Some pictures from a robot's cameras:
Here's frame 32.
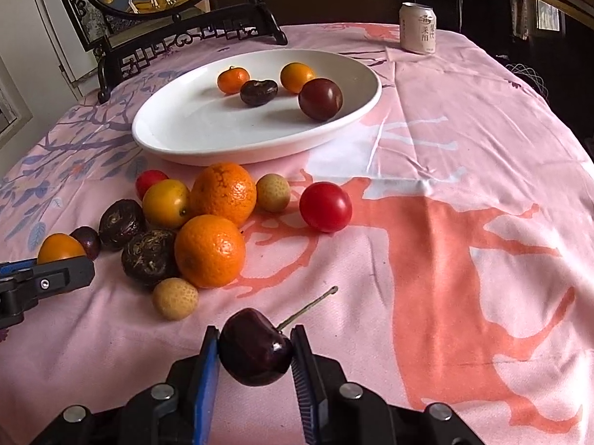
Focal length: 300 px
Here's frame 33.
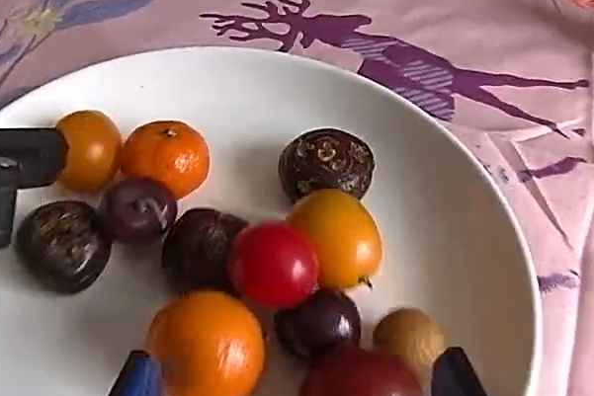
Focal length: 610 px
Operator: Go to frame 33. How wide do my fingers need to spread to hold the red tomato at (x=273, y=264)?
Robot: In reality, the red tomato at (x=273, y=264) is 3.1 centimetres wide.
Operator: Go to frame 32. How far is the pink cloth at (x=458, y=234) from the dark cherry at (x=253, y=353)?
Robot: The straight-line distance between the pink cloth at (x=458, y=234) and the dark cherry at (x=253, y=353) is 14.3 centimetres.
